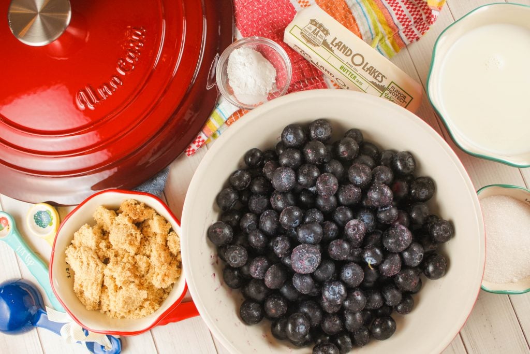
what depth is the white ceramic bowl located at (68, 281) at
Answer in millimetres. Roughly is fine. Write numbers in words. Four hundred three millimetres
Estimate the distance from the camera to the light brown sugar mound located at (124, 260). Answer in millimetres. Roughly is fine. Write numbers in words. Three hundred ninety-six millimetres
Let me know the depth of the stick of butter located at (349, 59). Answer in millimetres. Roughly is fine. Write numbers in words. Four hundred eight millimetres
